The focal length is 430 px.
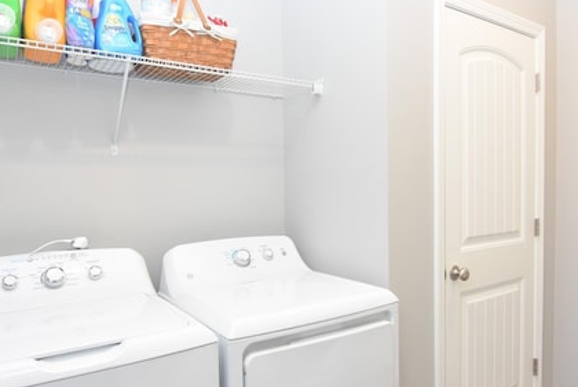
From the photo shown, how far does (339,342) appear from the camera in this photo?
4.22ft

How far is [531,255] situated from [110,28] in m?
2.14

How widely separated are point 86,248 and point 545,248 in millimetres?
2205

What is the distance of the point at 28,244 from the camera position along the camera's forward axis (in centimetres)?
148

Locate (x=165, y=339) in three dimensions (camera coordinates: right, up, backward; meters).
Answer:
(-0.30, -0.36, -1.01)

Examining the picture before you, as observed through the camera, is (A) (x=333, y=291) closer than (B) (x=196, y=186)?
Yes

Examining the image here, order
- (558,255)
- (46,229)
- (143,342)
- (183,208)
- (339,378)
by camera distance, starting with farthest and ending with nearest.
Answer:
(558,255), (183,208), (46,229), (339,378), (143,342)

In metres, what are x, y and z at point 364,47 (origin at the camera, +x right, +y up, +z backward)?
(0.28, 0.56, -1.68)

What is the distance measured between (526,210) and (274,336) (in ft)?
5.20

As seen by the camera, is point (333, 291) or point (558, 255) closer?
point (333, 291)

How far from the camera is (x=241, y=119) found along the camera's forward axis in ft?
6.57

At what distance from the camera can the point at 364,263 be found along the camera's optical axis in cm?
169

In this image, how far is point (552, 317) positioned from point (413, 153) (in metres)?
1.40

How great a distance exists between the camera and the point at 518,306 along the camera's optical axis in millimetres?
2121

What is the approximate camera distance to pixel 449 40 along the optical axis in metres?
1.80

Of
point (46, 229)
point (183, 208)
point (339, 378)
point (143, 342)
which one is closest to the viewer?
point (143, 342)

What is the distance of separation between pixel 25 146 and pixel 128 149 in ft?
1.19

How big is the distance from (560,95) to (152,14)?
206 centimetres

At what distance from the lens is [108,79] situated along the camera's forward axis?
1651 millimetres

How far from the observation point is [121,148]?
5.51 feet

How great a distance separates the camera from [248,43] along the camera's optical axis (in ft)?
6.64

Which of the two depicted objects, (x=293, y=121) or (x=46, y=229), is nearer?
(x=46, y=229)

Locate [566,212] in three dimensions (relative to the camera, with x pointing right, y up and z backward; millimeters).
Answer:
(1443, -105, -2296)
